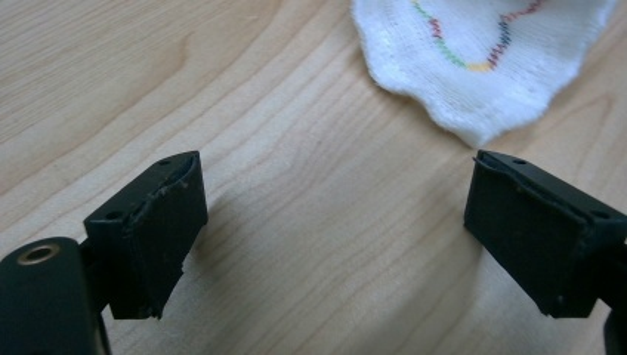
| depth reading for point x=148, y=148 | 0.11m |
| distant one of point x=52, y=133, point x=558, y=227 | point x=52, y=133 |
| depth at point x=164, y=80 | 0.12m |
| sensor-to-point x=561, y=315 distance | 0.07m |
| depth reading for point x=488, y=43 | 0.13m |
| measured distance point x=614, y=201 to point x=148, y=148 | 0.15m |
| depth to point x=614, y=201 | 0.10m |
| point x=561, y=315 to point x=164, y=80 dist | 0.14m |
